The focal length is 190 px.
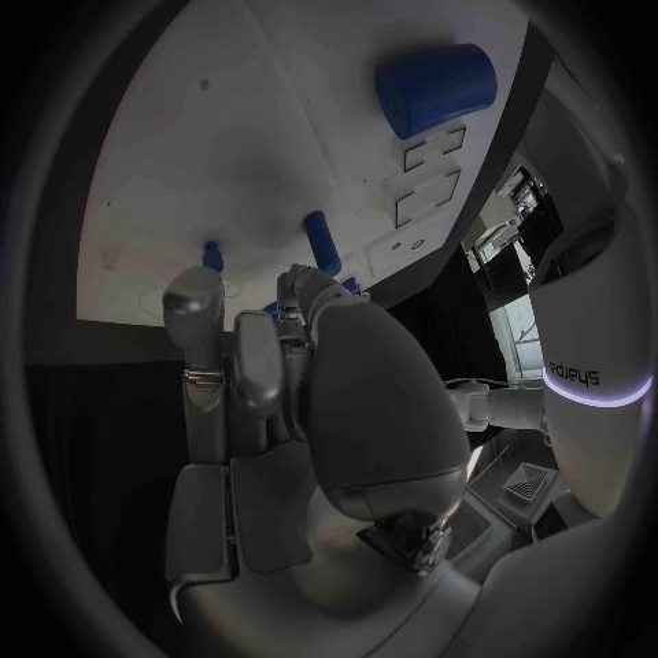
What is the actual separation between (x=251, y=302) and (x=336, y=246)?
115 mm

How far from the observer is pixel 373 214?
0.542 feet

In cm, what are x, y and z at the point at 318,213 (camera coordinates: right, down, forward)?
(-0.4, -6.4, 11.8)

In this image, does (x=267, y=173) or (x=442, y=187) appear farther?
(x=442, y=187)

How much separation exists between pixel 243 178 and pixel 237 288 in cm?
11.9

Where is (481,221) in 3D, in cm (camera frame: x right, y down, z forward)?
(119.5, -65.1, 100.7)

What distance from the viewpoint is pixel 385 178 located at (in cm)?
12.8

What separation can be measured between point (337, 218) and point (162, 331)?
0.732 ft

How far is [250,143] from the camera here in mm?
62

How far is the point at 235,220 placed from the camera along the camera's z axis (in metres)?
0.09

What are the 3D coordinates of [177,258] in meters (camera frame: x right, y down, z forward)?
(-0.094, -0.036, 0.092)

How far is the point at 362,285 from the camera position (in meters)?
0.33

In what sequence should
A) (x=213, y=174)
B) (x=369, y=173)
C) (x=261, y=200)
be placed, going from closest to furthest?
(x=213, y=174)
(x=261, y=200)
(x=369, y=173)

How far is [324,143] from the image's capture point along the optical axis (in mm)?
88

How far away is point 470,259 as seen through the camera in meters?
1.50

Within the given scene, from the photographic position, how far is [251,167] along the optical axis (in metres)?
0.07

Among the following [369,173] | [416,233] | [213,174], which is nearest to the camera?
[213,174]

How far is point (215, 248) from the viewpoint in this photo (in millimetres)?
99

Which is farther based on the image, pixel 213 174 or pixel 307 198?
pixel 307 198

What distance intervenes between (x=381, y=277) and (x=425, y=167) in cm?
23.2

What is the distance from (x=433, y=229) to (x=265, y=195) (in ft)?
0.81

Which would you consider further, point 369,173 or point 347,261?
point 347,261
